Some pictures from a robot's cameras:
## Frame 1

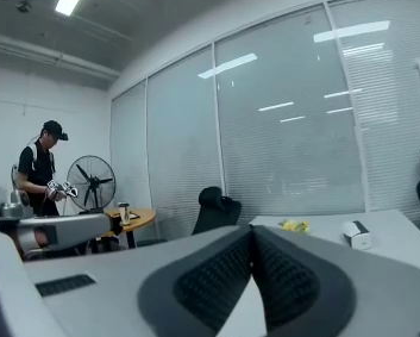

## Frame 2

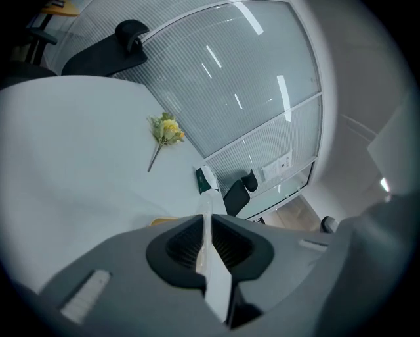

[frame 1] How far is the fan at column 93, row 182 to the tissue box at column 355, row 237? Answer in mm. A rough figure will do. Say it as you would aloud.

Two thousand eight hundred ninety-seven millimetres

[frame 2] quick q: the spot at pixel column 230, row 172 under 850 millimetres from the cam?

No

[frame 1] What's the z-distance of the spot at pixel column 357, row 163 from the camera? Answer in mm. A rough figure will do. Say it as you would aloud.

Nine hundred six millimetres

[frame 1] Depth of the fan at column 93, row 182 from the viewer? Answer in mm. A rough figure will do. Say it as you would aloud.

Two thousand four hundred sixty millimetres

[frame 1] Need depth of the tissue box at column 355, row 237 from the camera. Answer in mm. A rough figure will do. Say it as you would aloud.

Five hundred seventy millimetres

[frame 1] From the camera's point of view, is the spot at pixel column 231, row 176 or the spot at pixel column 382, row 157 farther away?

The spot at pixel column 231, row 176

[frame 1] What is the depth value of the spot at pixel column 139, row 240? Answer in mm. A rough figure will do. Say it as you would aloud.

Two thousand four hundred ninety-six millimetres

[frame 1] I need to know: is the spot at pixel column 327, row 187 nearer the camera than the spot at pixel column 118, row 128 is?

Yes

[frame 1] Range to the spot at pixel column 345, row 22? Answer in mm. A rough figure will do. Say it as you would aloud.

Seven hundred ninety-two millimetres

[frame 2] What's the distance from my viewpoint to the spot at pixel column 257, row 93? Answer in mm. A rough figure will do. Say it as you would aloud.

Six hundred forty-seven millimetres

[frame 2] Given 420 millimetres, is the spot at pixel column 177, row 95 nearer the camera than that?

No

